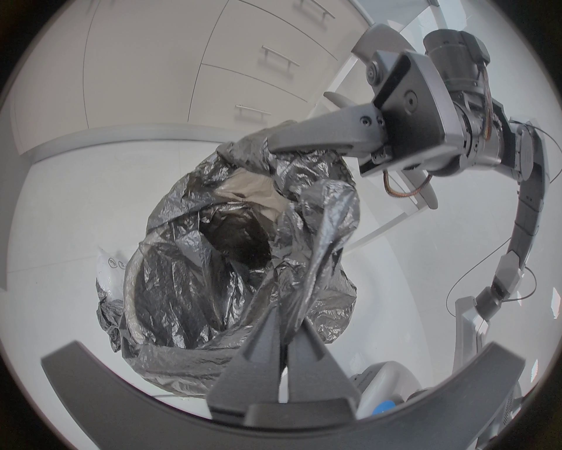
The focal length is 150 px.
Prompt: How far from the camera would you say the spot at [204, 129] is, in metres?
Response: 0.504 m

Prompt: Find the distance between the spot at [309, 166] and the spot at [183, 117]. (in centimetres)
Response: 59.8 cm

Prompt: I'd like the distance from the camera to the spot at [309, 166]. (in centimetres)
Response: 9.2 cm

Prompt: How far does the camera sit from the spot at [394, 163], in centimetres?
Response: 8.7 cm

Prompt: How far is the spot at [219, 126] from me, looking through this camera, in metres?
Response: 0.511 m

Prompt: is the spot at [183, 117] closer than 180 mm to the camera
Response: No

